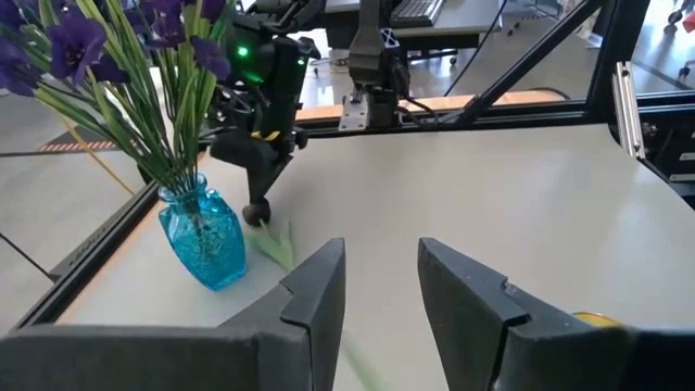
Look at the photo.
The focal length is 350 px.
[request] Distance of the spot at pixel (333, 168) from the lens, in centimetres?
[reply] 56.5
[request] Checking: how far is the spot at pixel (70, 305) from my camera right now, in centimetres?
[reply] 40.1
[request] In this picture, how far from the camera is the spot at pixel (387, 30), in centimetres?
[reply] 56.2
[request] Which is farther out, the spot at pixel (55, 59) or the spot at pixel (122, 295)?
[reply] spot at pixel (122, 295)
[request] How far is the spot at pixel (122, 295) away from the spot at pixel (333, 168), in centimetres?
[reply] 33.0
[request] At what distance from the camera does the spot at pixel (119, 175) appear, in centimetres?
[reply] 245.1
